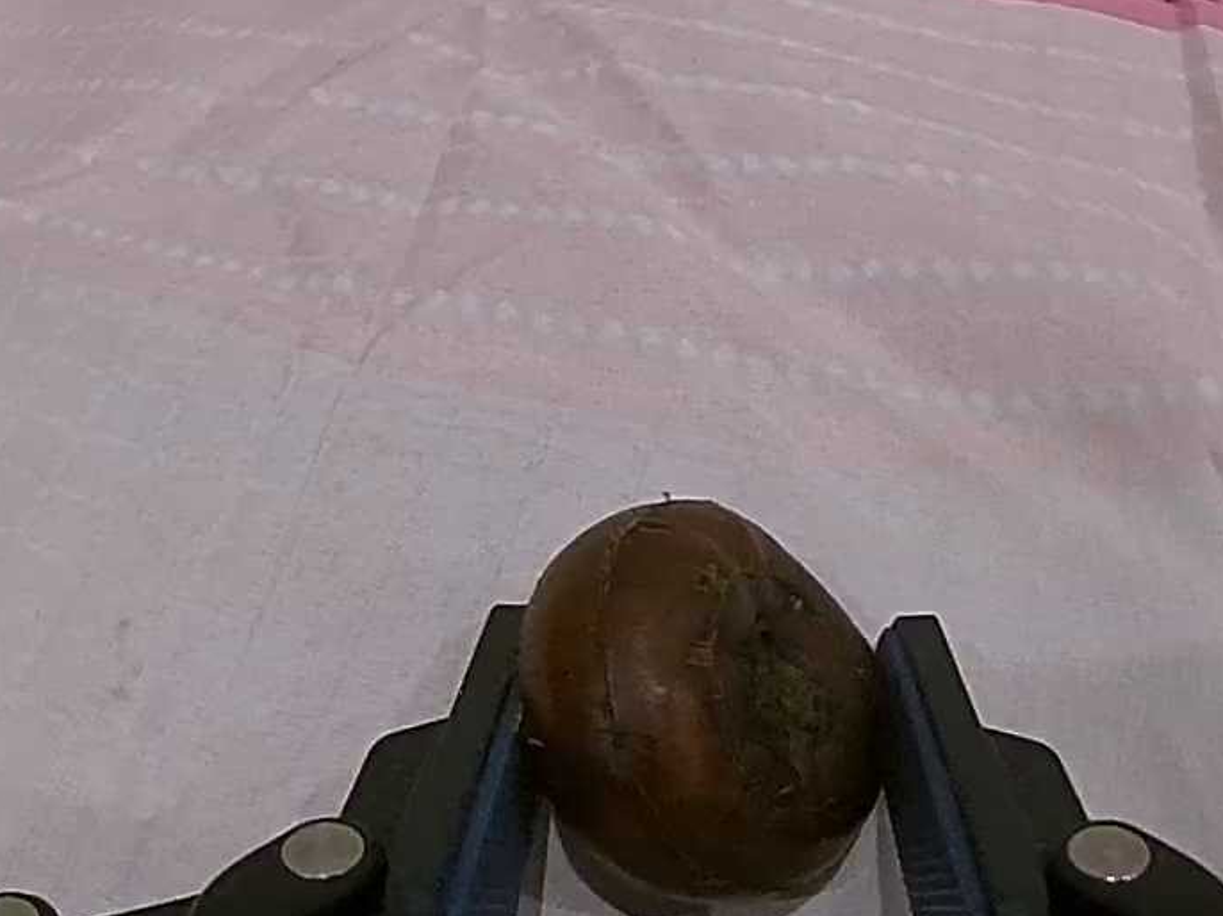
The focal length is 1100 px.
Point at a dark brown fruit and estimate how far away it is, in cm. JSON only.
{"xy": [701, 724], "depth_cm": 9.4}
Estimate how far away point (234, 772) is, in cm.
11.4
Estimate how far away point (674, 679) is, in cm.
9.6
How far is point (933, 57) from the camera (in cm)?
20.6
